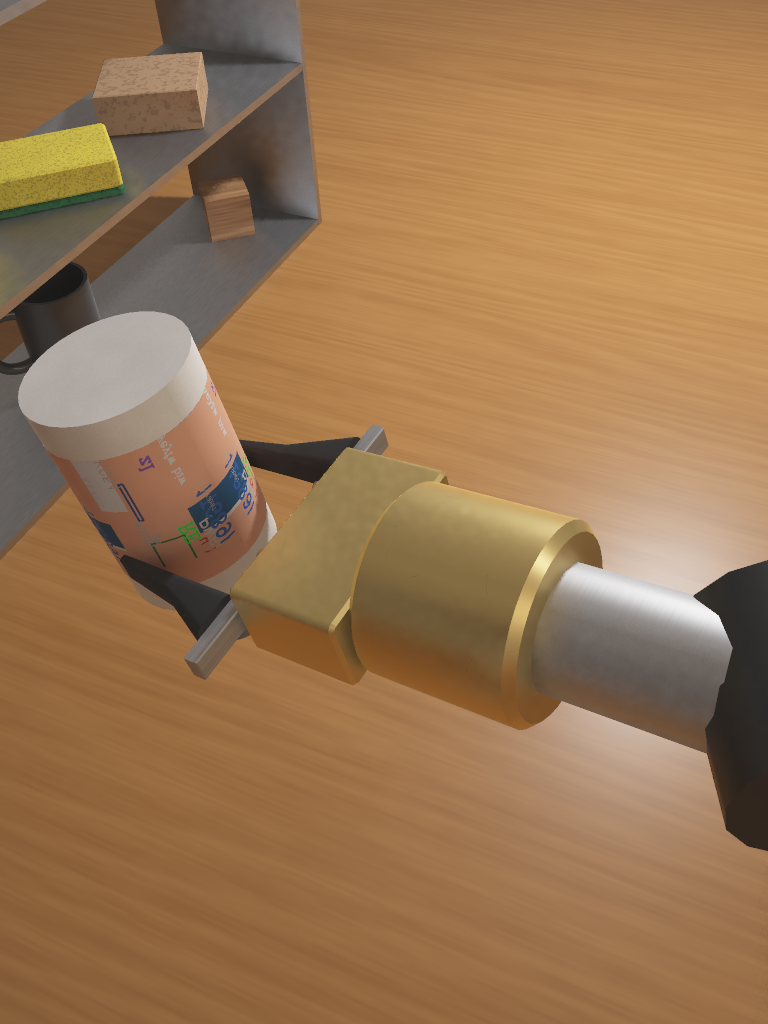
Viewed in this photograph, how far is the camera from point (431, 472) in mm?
340

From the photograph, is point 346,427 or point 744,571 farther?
point 346,427

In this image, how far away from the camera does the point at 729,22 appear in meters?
1.374

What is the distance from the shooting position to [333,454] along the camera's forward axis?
37.2cm

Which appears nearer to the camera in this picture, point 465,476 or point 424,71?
point 465,476

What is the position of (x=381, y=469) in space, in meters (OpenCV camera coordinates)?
(-0.001, -0.015, 0.347)

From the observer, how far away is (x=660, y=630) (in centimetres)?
26.9

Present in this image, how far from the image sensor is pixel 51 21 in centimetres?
150.3

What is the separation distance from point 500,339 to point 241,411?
0.788 feet

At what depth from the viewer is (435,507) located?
0.304 metres

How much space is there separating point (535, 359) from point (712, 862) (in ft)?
1.505

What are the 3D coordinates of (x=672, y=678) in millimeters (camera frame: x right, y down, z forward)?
(77, 44, 264)

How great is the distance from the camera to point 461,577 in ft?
0.936

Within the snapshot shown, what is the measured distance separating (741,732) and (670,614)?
0.126ft

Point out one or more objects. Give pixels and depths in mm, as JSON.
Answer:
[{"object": "bottle", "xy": [149, 449], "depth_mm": 327}]

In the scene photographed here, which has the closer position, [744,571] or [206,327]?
[744,571]

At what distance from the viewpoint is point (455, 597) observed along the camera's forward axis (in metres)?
0.284

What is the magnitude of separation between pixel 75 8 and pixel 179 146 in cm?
92.3
